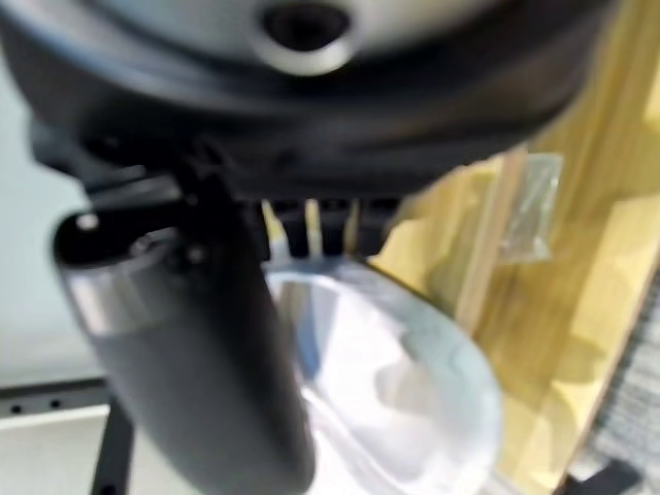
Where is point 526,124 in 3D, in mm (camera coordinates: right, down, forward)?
(34, -23, 53)

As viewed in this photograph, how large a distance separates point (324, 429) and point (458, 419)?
0.074 m

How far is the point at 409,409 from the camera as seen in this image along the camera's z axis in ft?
0.467

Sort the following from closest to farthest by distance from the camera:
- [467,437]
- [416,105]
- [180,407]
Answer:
[416,105] < [180,407] < [467,437]

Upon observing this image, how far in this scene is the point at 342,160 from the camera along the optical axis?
60 millimetres

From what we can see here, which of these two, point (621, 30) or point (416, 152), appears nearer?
point (416, 152)

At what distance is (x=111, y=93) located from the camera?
46 mm

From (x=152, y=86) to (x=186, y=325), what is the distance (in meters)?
0.043

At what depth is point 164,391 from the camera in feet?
0.219

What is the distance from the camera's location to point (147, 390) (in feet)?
0.217

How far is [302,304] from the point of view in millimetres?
184

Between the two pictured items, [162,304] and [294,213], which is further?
[294,213]

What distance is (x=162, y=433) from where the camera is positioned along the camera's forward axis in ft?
0.238

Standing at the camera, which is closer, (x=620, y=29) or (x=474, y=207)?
(x=474, y=207)

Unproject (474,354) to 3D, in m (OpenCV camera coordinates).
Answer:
(0.057, 0.038, 0.122)

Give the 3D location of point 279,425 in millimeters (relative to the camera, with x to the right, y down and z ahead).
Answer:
(-14, 47, 86)

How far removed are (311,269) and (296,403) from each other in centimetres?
7.9

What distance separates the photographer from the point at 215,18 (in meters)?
0.039

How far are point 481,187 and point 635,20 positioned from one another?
21.7 cm

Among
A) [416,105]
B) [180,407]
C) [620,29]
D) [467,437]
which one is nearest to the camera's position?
[416,105]

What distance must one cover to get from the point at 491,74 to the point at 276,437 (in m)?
0.094

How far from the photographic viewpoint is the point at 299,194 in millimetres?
73

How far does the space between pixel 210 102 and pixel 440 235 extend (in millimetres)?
120
